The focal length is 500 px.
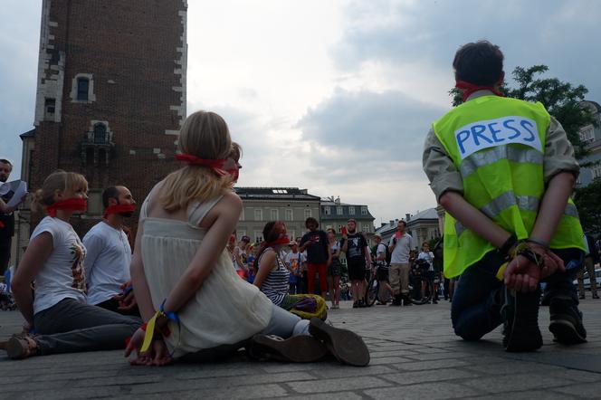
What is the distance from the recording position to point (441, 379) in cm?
220

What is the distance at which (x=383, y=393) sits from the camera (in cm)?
196

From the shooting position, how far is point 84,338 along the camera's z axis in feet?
12.2

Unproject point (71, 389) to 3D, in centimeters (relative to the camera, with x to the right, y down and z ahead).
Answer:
(-103, 85, 225)

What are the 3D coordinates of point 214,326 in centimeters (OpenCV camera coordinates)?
(-47, 69, 273)

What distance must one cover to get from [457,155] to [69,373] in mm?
2587

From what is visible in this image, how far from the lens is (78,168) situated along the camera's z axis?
87.0 ft

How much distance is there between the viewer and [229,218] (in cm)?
278

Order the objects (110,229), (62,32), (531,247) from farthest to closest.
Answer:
1. (62,32)
2. (110,229)
3. (531,247)

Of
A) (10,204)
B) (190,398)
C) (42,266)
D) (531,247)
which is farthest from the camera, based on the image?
(10,204)

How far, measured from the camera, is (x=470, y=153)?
121 inches

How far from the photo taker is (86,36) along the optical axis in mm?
26984

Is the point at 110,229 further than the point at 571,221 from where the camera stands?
Yes

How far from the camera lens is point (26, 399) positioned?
2.04 metres

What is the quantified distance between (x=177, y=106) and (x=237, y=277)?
26487 mm

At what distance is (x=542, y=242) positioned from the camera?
8.86 ft

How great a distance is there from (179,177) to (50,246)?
168 cm

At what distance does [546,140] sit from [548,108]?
106 feet

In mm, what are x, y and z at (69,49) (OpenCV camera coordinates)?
(-12228, -7969, 26594)

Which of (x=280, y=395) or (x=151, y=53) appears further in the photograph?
(x=151, y=53)

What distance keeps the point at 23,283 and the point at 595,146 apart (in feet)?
184

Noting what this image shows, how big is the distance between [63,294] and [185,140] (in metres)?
1.92
